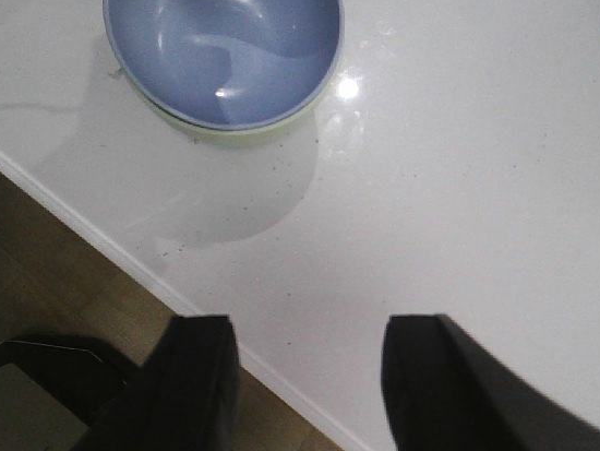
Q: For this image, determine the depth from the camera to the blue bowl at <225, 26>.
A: Approx. 364 mm
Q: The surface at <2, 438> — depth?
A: Approx. 680 mm
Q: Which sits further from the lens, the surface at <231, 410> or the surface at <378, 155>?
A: The surface at <378, 155>
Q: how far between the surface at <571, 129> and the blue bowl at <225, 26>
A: Approx. 253 mm
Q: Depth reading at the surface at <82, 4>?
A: Approx. 386 mm
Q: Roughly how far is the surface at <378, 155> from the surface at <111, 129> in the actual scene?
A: Approx. 180 mm
